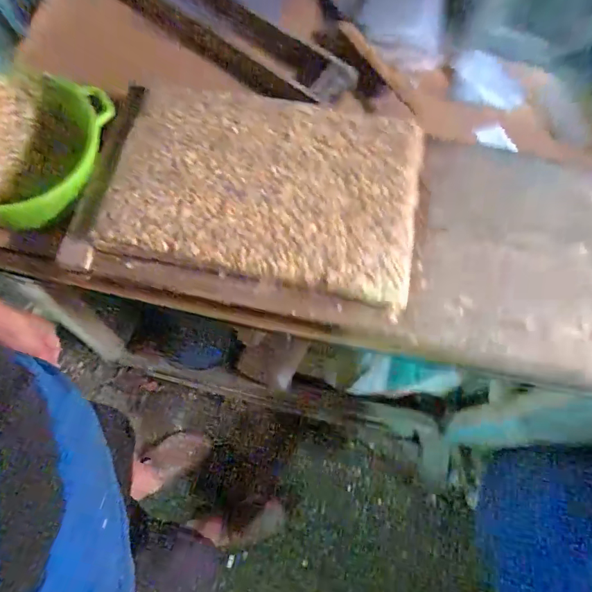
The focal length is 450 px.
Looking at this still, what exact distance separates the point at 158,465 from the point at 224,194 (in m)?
0.919

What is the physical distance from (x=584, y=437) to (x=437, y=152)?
2.070 ft

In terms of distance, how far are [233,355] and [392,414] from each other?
1.647ft

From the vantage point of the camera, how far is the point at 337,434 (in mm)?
1292

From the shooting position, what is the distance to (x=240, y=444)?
1.272 metres

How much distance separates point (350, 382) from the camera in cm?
119.5

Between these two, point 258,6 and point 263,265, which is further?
point 258,6

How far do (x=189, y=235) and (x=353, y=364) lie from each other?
71.7 cm

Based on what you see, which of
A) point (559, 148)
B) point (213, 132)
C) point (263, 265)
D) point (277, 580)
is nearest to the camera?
point (263, 265)

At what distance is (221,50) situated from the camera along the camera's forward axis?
71.0cm

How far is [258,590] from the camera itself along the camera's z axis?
1.213 meters

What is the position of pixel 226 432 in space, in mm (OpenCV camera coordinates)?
(-201, 390, 1280)

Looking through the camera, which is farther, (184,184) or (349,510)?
(349,510)

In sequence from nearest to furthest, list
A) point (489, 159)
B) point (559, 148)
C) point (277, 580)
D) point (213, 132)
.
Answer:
point (213, 132) < point (489, 159) < point (559, 148) < point (277, 580)

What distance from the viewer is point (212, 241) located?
52.6 cm

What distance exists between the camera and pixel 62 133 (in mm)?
635

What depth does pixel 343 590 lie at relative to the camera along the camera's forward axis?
122.1 cm

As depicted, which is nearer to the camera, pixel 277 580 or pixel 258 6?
pixel 258 6

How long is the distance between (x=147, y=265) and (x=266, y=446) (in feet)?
2.899

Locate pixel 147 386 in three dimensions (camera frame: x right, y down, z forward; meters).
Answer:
(-0.430, 0.261, 1.283)

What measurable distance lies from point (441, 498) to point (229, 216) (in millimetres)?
1089

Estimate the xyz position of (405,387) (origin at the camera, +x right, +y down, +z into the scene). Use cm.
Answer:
(27.3, 23.2, 115.5)

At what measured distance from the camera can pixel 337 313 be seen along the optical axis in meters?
0.547
